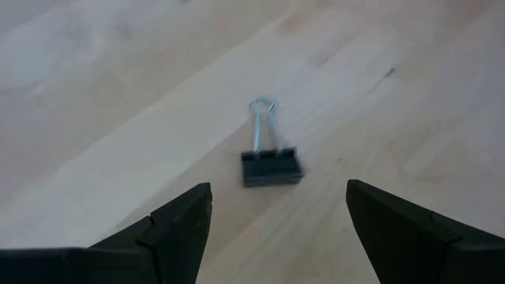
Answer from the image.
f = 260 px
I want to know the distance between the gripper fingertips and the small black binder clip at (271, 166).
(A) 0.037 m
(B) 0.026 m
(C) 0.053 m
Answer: A
